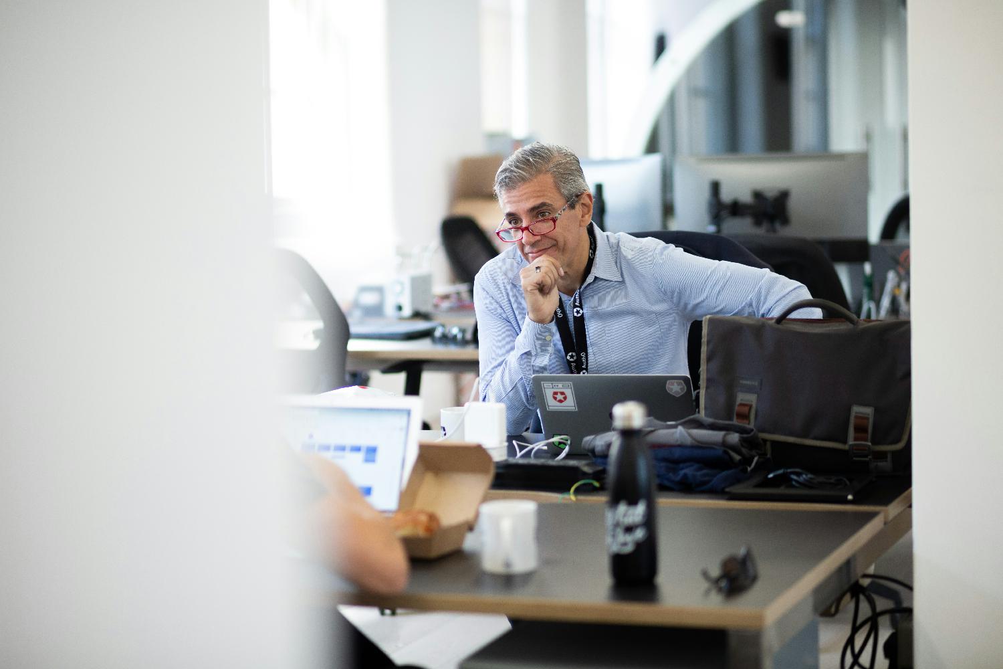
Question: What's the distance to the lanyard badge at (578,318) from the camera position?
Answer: 13.3 ft

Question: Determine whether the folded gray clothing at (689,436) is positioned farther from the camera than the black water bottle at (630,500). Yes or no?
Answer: yes

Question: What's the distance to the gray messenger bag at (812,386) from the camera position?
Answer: 10.8 ft

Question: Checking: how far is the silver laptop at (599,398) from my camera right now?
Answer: 11.3 ft

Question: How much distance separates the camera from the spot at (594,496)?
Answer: 10.4 ft

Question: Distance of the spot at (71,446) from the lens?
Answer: 8.2 ft

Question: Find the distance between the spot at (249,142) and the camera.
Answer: 8.0 ft

